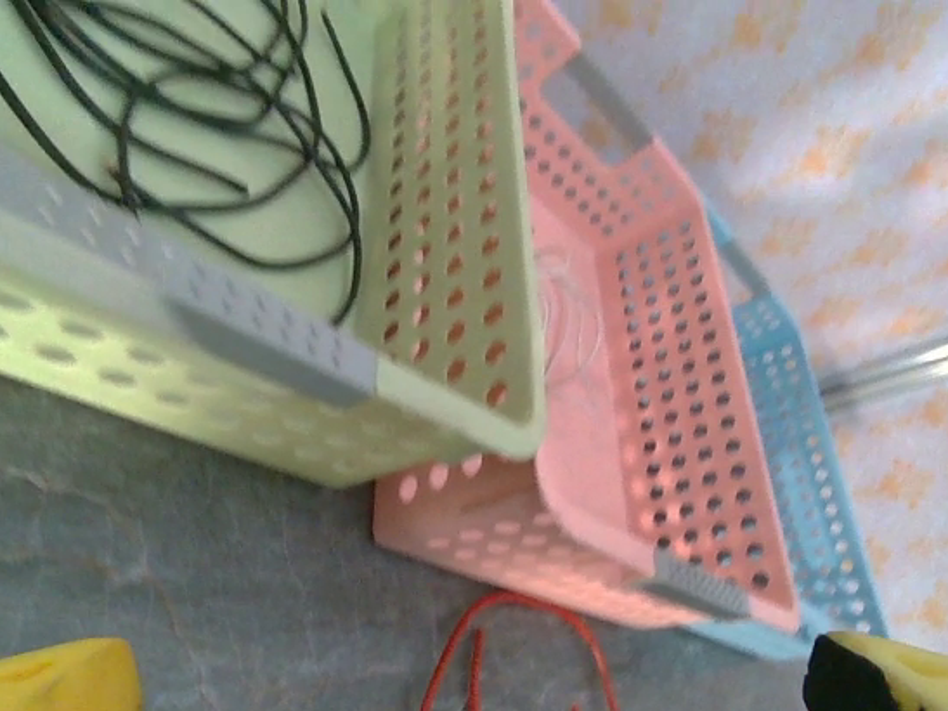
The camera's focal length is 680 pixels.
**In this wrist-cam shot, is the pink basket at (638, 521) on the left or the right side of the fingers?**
The answer is right.

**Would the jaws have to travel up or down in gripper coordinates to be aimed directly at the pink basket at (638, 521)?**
It's down in the gripper's frame.

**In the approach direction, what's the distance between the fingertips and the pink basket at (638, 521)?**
25.9 cm along the approach axis.

